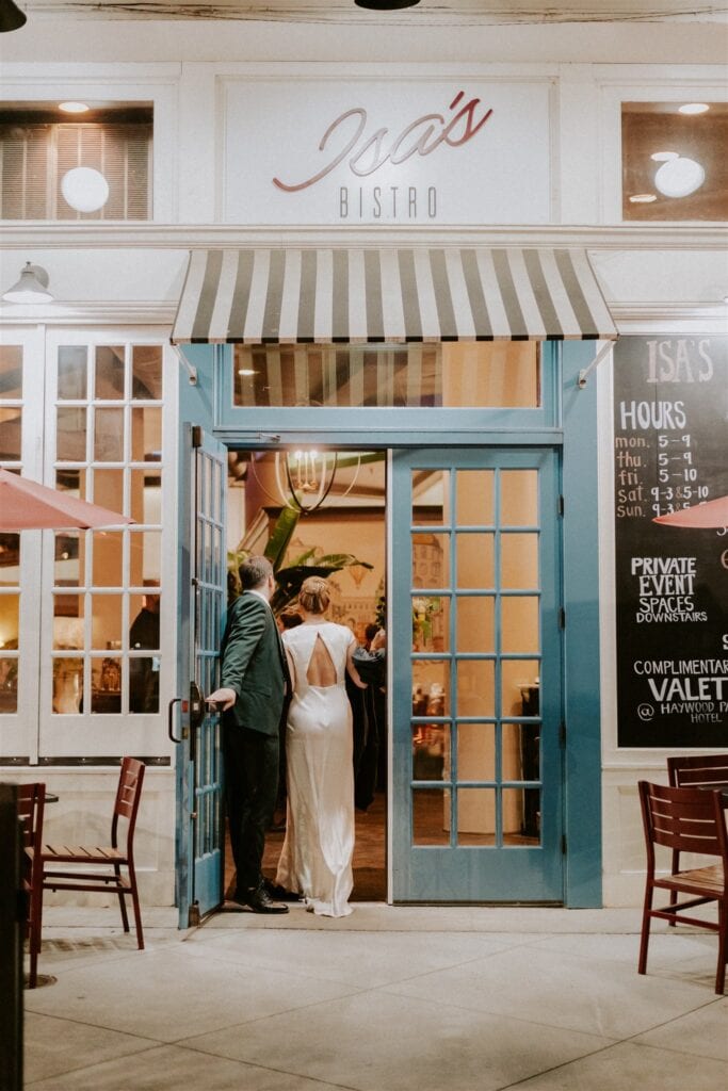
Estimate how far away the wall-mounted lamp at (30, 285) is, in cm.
678.1
